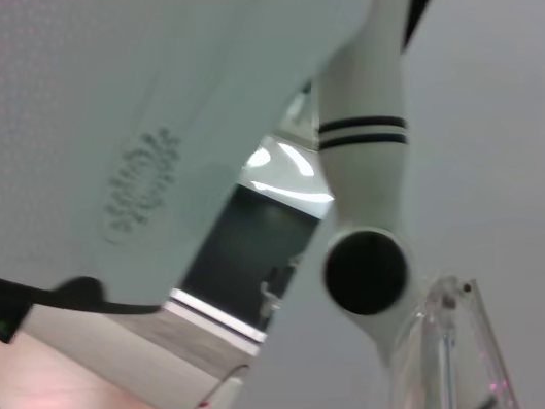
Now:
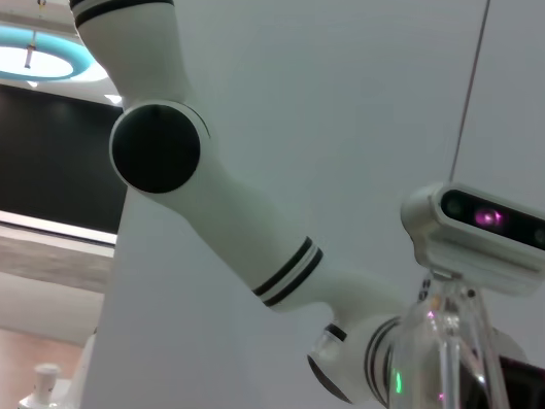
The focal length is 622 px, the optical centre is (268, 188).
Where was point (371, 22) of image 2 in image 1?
out of view
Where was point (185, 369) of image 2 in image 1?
out of view
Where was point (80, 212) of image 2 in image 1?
[201, 285]
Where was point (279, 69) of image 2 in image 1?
[460, 208]
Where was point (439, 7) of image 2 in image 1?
out of view
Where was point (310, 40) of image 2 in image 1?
[497, 187]
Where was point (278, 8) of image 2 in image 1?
[470, 151]
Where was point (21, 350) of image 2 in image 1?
[117, 406]
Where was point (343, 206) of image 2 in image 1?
[502, 361]
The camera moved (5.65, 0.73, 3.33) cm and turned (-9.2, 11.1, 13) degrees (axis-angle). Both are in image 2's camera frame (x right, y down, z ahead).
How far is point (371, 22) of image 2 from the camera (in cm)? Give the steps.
Match in image 1: out of view, so can't triangulate
Depth ≈ 75.2 cm
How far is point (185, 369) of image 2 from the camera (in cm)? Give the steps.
Match in image 1: out of view, so can't triangulate
Depth ≈ 75.2 cm
